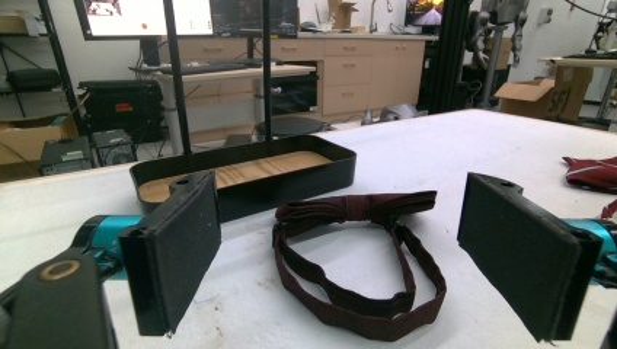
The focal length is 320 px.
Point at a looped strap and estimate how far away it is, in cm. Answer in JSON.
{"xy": [381, 319], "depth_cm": 14.8}
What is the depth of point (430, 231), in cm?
24.3
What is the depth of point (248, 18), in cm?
180.0
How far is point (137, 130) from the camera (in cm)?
249.8
